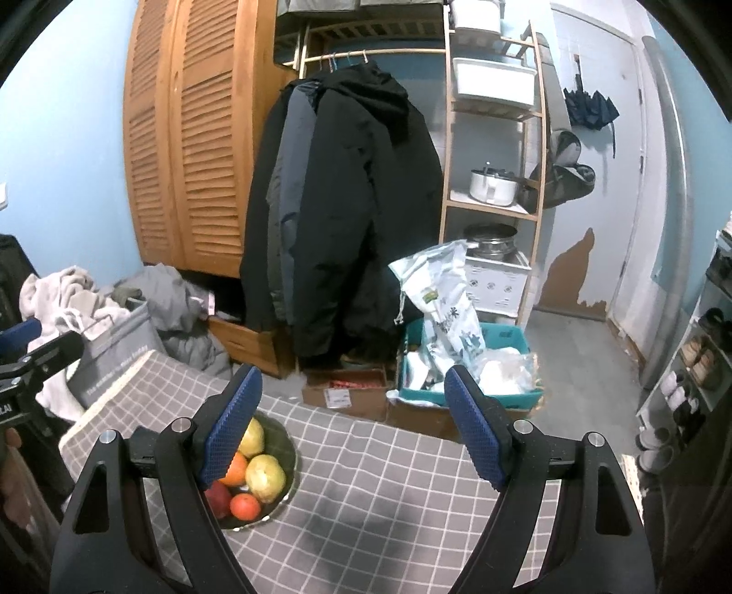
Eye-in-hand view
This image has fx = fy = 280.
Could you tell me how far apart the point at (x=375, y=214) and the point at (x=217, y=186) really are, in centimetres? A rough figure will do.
approx. 51 cm
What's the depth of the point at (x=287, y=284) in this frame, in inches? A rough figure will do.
approx. 28 in
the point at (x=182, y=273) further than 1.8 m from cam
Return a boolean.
false
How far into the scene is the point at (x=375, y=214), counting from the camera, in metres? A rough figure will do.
approx. 0.64 m
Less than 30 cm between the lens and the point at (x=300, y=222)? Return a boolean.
false
